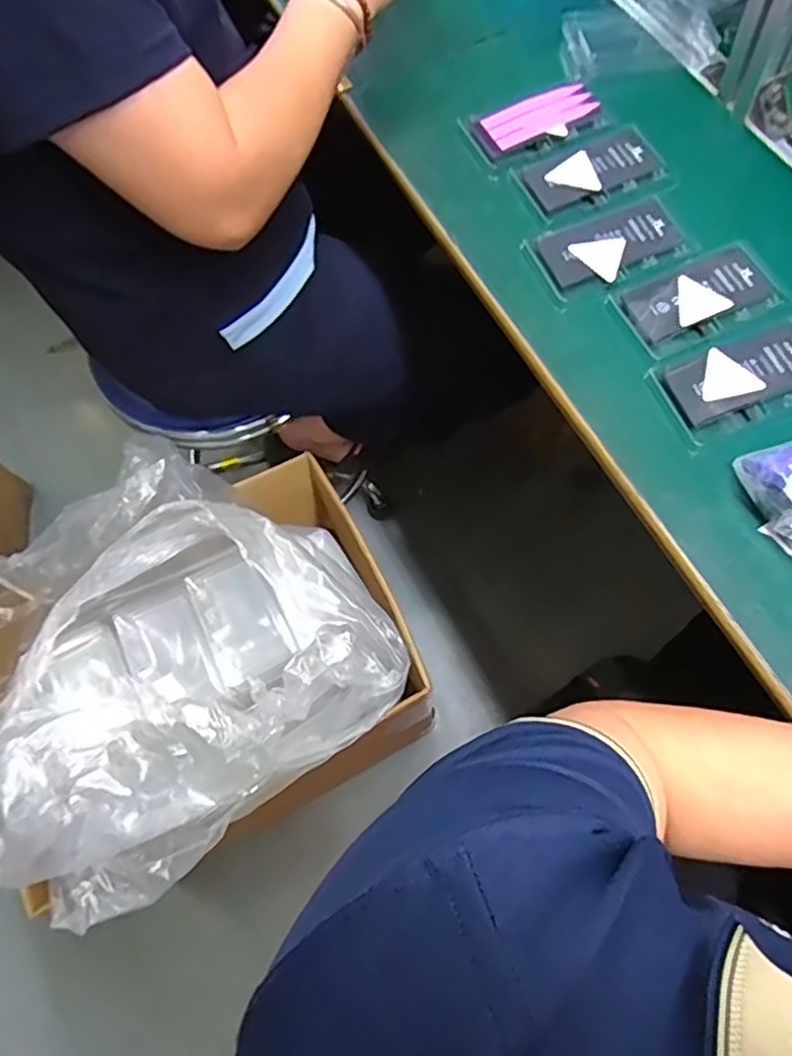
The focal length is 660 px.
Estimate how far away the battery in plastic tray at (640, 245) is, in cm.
54.4
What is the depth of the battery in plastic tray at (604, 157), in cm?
56.2
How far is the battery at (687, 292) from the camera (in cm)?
51.1
